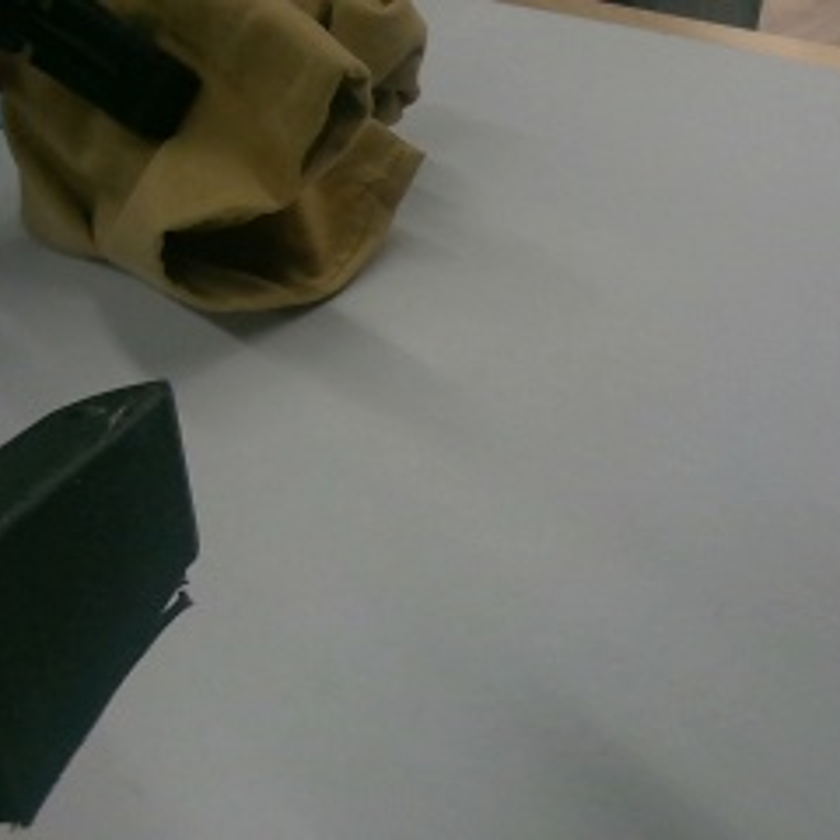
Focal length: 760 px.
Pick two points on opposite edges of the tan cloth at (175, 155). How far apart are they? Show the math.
Actual size ≈ 14.2 cm
Endpoints: (15, 155), (421, 155)
Apparent size = 421 − 15 = 406 px
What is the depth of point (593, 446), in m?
0.205
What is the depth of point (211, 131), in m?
0.235
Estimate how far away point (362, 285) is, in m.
0.270
